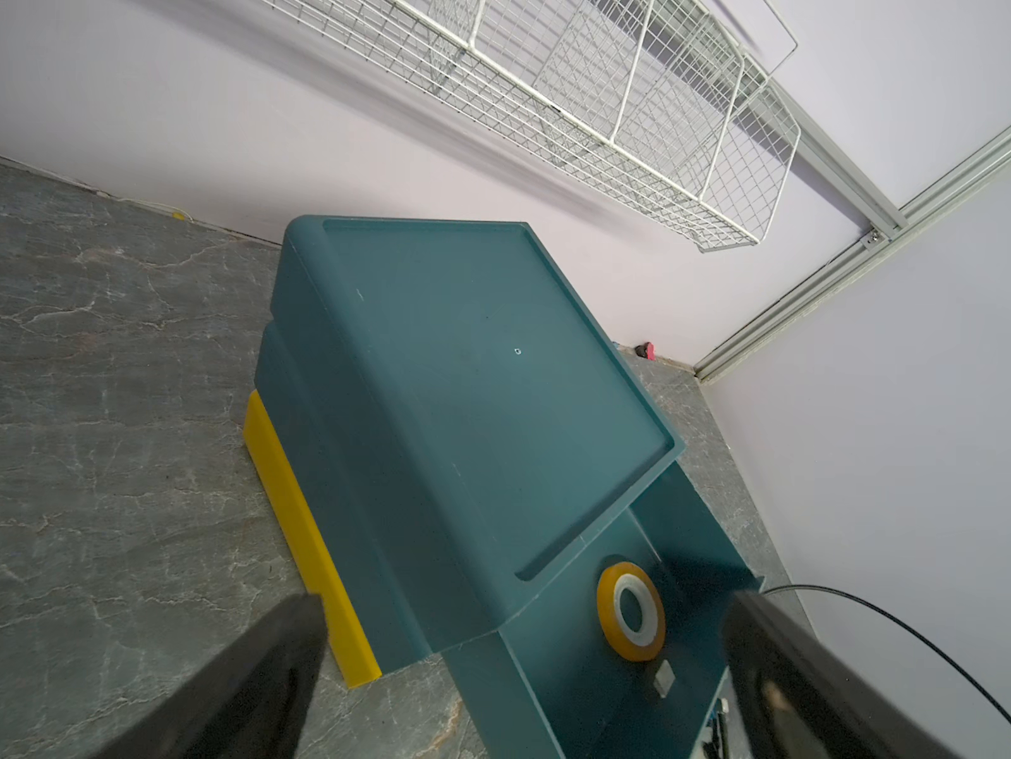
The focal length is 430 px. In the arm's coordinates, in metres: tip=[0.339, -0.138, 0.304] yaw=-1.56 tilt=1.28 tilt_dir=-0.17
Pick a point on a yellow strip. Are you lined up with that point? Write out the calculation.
Yellow strip: at (349, 641)
Where the gripper would land if lowered vertically: (280, 737)
Gap right in the picture ≈ 0.017 m
Gap up in the picture ≈ 0.044 m
Picture right, in the arm's axes = (cos(yaw), sin(yaw)) = (cos(-1.56), sin(-1.56)) = (0.011, -1.000)
Picture up, in the arm's axes = (-sin(yaw), cos(yaw)) = (1.000, 0.011)
Move = gap right × picture right + gap up × picture up = 0.017 × (0.011, -1.000) + 0.044 × (1.000, 0.011) = (0.044, -0.017) m
Target = tip + move = (0.339, -0.138) + (0.044, -0.017) = (0.383, -0.155) m
Distance to move = √(0.044² + (-0.017)²) = 0.047 m
Lined up (within 0.02 m)? 0.047 ≥ 0.02, so no
